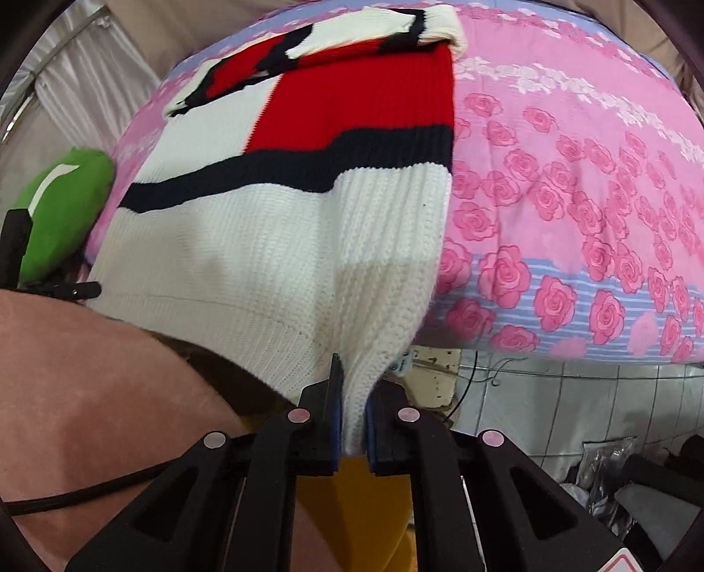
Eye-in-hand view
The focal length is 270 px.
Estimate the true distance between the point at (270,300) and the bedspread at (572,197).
22.4 cm
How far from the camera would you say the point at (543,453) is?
62.0 cm
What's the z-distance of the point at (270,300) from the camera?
15.1 cm
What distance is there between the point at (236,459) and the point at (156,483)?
2.6 cm
